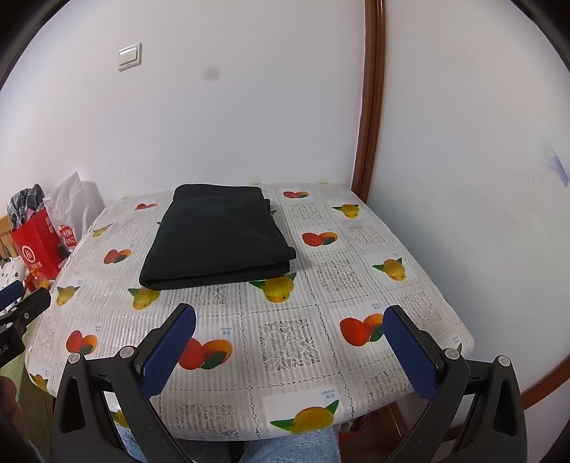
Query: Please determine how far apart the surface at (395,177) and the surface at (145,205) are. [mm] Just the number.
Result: 802
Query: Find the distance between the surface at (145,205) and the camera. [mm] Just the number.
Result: 599
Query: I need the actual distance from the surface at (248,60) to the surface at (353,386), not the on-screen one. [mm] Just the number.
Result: 809
